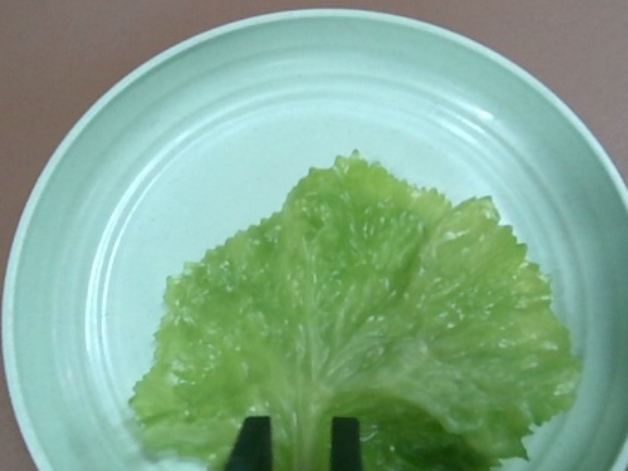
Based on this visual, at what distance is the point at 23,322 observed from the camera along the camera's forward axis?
0.17 meters

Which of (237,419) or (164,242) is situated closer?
(237,419)

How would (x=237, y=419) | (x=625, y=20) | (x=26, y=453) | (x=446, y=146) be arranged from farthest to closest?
(x=625, y=20) → (x=446, y=146) → (x=26, y=453) → (x=237, y=419)

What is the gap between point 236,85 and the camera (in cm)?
21.6

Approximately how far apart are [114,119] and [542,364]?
0.16 metres

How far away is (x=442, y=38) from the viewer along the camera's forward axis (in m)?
0.20

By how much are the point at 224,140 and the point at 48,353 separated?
9.3 centimetres

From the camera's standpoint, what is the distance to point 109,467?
0.16m

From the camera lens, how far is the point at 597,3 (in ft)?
0.81

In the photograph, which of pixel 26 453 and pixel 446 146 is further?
pixel 446 146

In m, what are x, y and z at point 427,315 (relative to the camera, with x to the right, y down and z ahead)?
(0.033, 0.023, 0.164)

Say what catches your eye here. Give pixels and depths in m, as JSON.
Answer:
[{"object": "mint green plate", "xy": [121, 158], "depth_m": 0.202}]

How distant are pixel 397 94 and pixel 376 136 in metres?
0.02

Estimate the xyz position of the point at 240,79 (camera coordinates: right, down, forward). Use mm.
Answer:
(-27, -57, 216)

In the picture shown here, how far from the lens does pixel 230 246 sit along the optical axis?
0.19m

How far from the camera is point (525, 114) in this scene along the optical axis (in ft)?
0.64

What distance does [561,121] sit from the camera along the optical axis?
18.7 cm

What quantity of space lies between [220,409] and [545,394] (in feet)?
0.30
